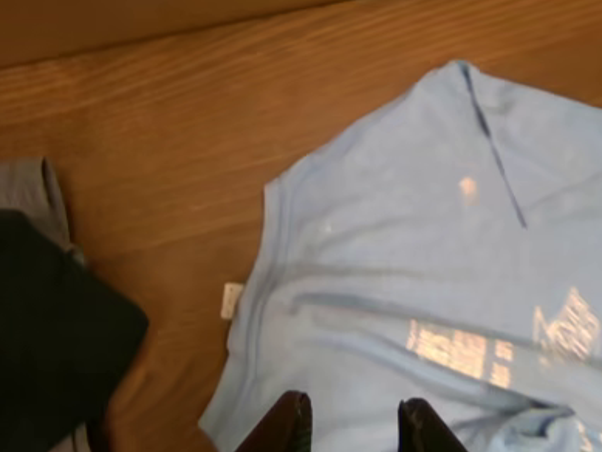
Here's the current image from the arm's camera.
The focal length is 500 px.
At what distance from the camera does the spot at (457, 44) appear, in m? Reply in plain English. The range from the camera to the spot at (457, 44) is 0.420 m.
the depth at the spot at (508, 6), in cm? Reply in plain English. Measured from the camera, the spot at (508, 6) is 42.5 cm away.
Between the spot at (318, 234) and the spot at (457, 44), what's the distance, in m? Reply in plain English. The 3D distance between the spot at (318, 234) and the spot at (457, 44) comes to 0.203 m.
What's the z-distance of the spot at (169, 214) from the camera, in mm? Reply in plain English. Along the camera's viewing axis, the spot at (169, 214) is 399 mm out.
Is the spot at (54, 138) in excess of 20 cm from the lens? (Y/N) Y
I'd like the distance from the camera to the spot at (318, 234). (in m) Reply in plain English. From the viewpoint of this photo, the spot at (318, 234) is 0.395 m away.
